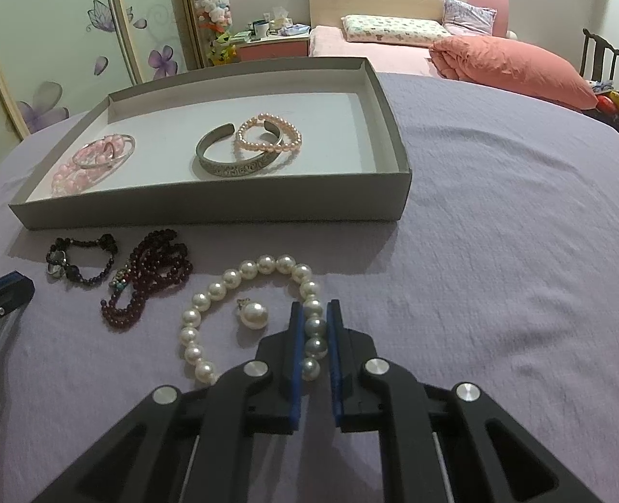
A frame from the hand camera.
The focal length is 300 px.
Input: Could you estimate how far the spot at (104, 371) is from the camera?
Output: Roughly 0.115 meters from the viewpoint.
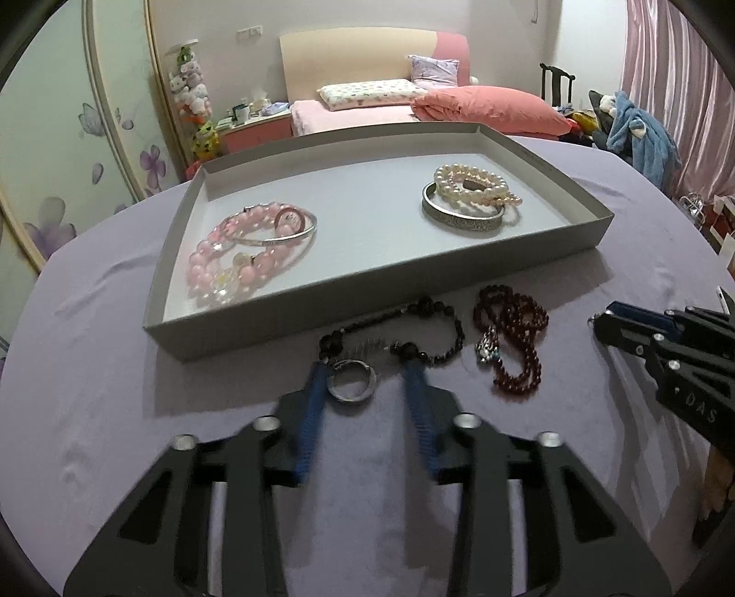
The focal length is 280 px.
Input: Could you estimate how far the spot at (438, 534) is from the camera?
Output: Roughly 0.080 meters from the viewpoint.
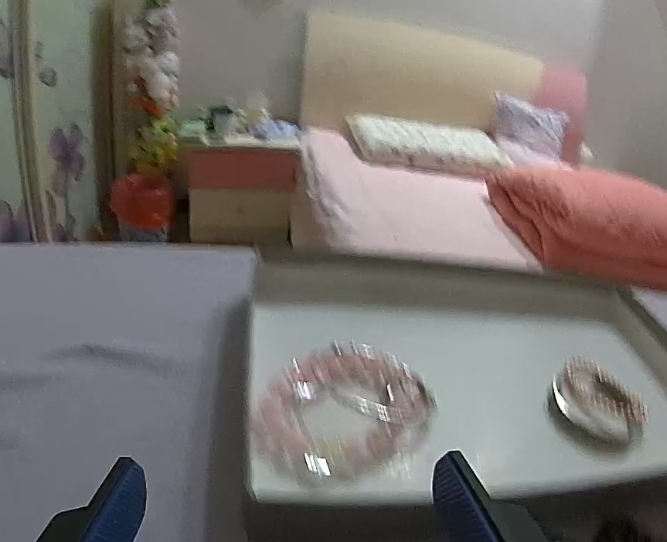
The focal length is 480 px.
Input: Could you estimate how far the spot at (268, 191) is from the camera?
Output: Roughly 1.946 meters from the viewpoint.
